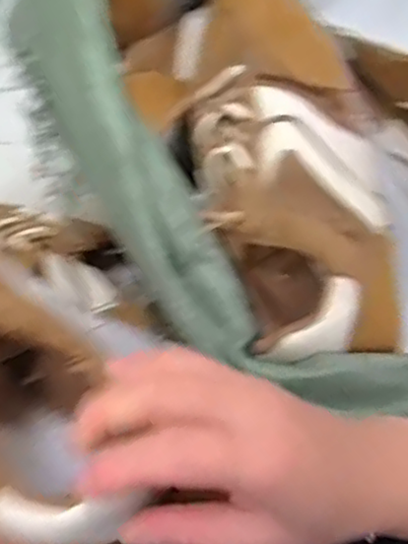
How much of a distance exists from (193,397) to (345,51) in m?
0.278

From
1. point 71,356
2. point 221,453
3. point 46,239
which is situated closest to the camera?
point 221,453

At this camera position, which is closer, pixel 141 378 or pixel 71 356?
pixel 141 378

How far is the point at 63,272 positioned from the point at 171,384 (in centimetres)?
31.8

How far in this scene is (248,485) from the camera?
9.68 inches

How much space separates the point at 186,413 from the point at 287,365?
0.596 feet

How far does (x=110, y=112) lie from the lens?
429mm

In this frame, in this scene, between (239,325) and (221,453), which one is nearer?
(221,453)

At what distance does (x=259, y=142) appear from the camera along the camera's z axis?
44.4 centimetres

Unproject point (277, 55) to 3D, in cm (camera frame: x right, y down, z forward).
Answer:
(4.2, -12.6, 43.5)

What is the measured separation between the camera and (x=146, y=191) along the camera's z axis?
42.6cm

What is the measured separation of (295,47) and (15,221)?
0.302 metres

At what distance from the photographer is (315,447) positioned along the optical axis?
25.7cm

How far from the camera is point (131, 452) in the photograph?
0.241m

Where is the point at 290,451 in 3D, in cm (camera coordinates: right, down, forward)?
(3.1, 6.4, 25.1)

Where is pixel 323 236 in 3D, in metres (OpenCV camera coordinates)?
(0.070, -0.021, 0.430)

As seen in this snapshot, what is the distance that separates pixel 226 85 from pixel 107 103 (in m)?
0.078

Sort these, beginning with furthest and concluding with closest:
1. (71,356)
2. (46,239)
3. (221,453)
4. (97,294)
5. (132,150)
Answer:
(46,239) > (97,294) > (132,150) > (71,356) > (221,453)

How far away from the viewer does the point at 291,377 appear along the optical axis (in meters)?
0.419

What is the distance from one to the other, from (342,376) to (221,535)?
17.7cm

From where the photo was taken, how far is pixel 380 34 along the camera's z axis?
0.548 meters

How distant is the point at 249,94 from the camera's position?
44.4 centimetres

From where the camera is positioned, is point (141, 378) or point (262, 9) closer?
point (141, 378)
